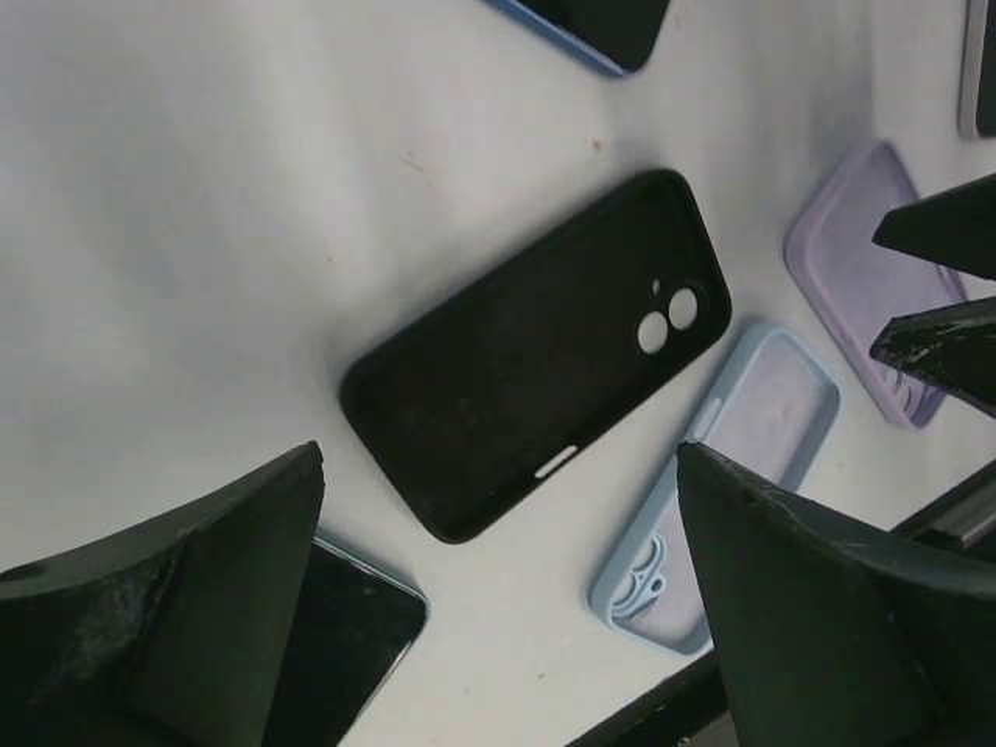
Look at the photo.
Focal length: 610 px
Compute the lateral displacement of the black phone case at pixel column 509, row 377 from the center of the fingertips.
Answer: Probably 0.4 centimeters right.
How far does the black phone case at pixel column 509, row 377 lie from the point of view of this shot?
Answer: It's roughly 21.9 centimeters from the lens.
